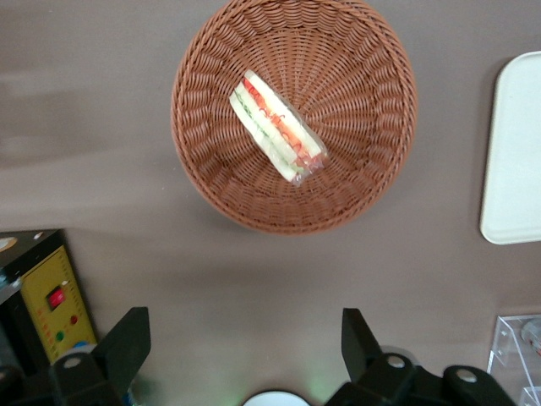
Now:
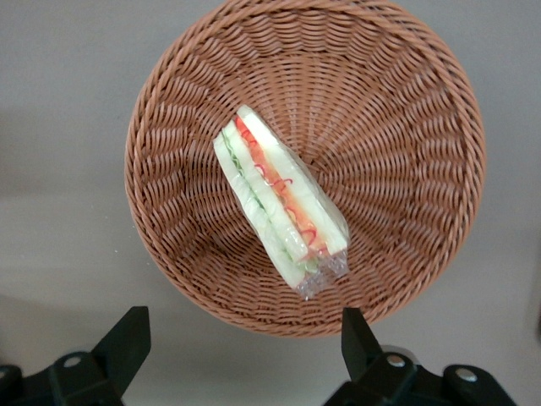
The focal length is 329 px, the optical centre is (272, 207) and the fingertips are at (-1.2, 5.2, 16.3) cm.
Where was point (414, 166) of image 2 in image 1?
[373, 105]
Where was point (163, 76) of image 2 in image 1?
[194, 54]
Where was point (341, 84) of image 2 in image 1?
[315, 49]
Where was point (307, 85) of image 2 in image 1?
[291, 52]
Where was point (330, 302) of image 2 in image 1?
[321, 209]
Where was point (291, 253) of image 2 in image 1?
[287, 159]
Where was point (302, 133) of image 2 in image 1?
[290, 87]
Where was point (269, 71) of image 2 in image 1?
[264, 44]
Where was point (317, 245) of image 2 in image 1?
[302, 152]
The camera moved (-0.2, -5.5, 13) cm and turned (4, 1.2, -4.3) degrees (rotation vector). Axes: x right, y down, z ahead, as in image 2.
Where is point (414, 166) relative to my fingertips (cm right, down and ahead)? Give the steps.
In image 1: (373, 105)
Lens distortion: small
Corrected for the turn = (373, 105) rotated by (-4, -1.2, 4.3) degrees = (370, 138)
Shift in x = 370 - 414 = -44 px
Pixels from centre = 370 - 272 = 98 px
Depth = (focal length · move right - pixels from centre · move ahead) / shift = (329 · (-0.2) - 98 · 13) / (-44) = (-65.8 - 1274) / (-44) = -1339.8 / (-44) = 30.4 cm
Right of the camera = (x - centre x) · depth / focal length = (414 - 272) · 30.4 / 329 = 13.1 cm
Down from the camera = (y - centre y) · depth / focal length = (166 - 207) · 30.4 / 329 = -3.8 cm
From the fingertips = (right, down, depth) - fingertips = (13.1, -3.8, 30.4) - (-1.2, 5.2, 16.3) = (14.3, -9.0, 14.1) cm
Would closing now pinch that exact spot? no
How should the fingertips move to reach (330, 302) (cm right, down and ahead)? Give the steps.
In image 1: (321, 209)
Lens distortion: small
Corrected for the turn = (321, 209) rotated by (-4, -1.2, 4.3) degrees = (313, 235)
Shift in y = 235 - 302 = -67 px
Pixels from centre = 235 - 207 = 28 px
Depth = (focal length · move down - pixels from centre · move ahead) / shift = (329 · (-5.5) - 28 · 13) / (-67) = (-1809.5 - 364) / (-67) = -2173.5 / (-67) = 32.4 cm
Right of the camera = (x - centre x) · depth / focal length = (330 - 272) · 32.4 / 329 = 5.7 cm
Down from the camera = (y - centre y) · depth / focal length = (302 - 207) · 32.4 / 329 = 9.4 cm
From the fingertips = (right, down, depth) - fingertips = (5.7, 9.4, 32.4) - (-1.2, 5.2, 16.3) = (6.9, 4.2, 16.1) cm
Would closing now pinch that exact spot? no
